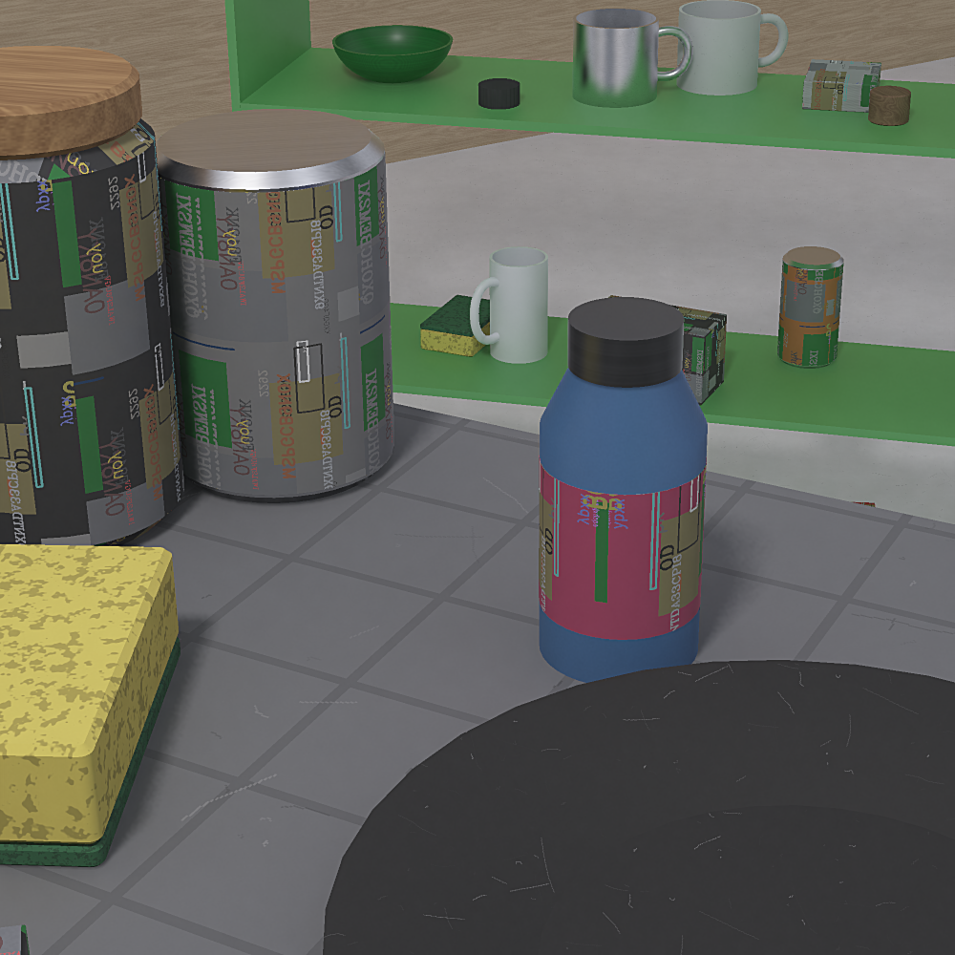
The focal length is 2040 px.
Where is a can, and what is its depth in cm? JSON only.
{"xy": [278, 302], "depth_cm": 61.8}
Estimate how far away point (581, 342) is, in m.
0.52
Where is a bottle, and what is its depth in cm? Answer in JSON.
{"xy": [621, 496], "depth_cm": 52.7}
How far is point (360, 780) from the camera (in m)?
0.52
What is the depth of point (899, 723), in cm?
51.2
